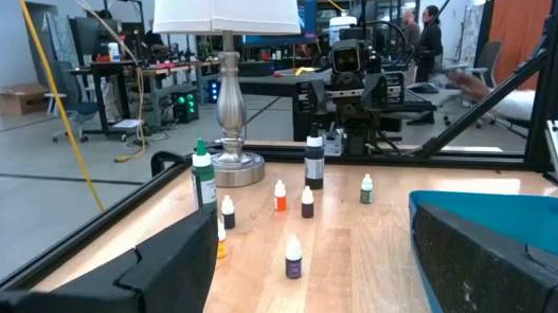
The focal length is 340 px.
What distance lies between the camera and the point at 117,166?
127.49 inches

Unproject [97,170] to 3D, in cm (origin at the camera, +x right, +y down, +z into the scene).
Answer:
(-166.9, 13.2, 315.5)

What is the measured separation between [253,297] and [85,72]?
13.692 ft

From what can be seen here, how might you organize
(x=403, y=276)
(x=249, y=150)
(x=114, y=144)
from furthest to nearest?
1. (x=114, y=144)
2. (x=249, y=150)
3. (x=403, y=276)

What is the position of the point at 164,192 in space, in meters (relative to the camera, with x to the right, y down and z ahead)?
(-0.208, 0.066, 0.625)

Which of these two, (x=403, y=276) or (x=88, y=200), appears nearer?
(x=403, y=276)

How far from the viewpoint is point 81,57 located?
390.6 centimetres

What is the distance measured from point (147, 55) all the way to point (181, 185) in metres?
3.943

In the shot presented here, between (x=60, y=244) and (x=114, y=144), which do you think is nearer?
(x=60, y=244)

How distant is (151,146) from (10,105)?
319.3cm

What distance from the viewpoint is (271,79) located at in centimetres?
123.9

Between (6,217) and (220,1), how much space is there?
103.89 inches

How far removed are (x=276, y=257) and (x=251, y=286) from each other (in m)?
0.059

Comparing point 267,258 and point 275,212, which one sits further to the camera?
point 275,212

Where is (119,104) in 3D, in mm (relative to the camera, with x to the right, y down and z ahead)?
(-1936, -634, 4141)

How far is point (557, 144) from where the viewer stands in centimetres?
63.3

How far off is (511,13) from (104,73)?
14.717 ft

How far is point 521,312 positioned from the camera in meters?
0.064

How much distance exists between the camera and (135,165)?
3.255 m

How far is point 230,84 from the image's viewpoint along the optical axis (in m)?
0.633

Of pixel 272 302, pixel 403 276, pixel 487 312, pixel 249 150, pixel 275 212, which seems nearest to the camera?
pixel 487 312

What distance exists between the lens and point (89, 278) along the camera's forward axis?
6.2 cm

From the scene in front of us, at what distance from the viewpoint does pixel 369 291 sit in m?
0.365
